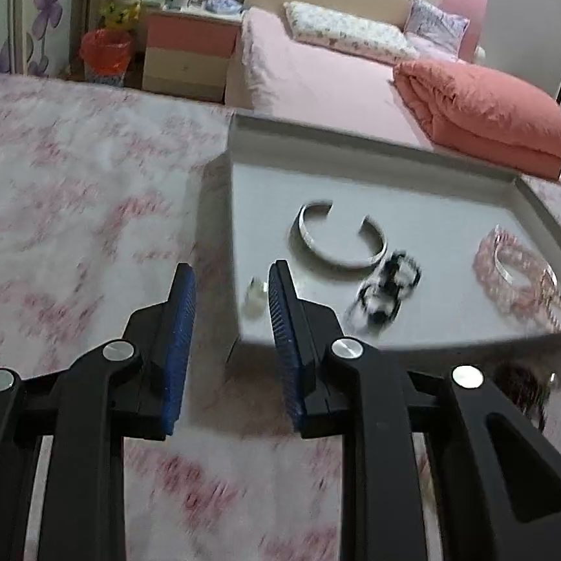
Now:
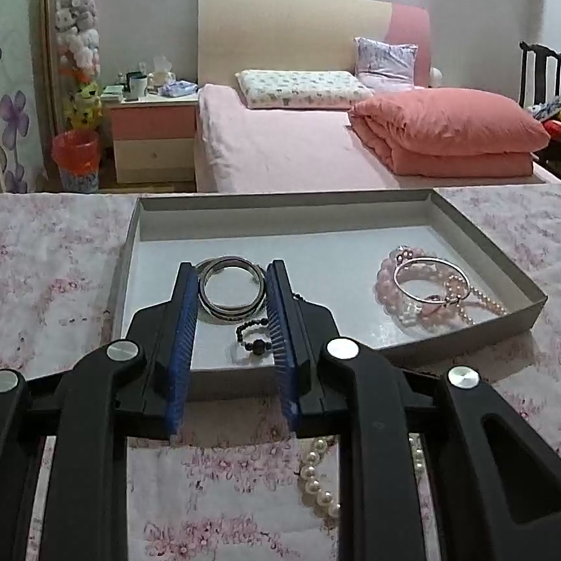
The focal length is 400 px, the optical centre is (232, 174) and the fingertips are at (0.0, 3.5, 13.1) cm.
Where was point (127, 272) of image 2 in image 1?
[231, 199]
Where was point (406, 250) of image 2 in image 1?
[501, 232]
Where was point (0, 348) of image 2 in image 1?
[52, 285]
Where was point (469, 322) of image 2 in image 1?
[553, 322]
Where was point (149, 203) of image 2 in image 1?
[240, 120]
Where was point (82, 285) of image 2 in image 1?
[160, 210]
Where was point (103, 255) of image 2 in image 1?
[183, 174]
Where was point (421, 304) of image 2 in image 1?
[517, 293]
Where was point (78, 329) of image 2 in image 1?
[159, 268]
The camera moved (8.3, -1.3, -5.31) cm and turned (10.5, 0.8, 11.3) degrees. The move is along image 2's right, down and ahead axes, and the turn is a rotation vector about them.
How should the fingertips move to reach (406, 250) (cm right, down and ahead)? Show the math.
Match in image 1: (501, 232)
Lens distortion: too large to triangulate
Depth ≈ 32.4 cm
Right of the camera ≈ 15.3 cm
Down from the camera ≈ 6.7 cm
Offset = (right, down, depth) - fingertips = (15.3, 6.7, 32.4) - (0.0, 3.5, 13.1) = (15.3, 3.2, 19.3) cm
Between the fingers? no
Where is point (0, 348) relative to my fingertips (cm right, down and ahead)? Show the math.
Match in image 1: (52, 285)
Lens distortion: too large to triangulate
Depth ≈ 23.1 cm
Right of the camera ≈ -16.5 cm
Down from the camera ≈ 12.5 cm
Offset = (right, down, depth) - fingertips = (-16.5, 12.5, 23.1) - (0.0, 3.5, 13.1) = (-16.5, 9.0, 10.0) cm
Between the fingers? no
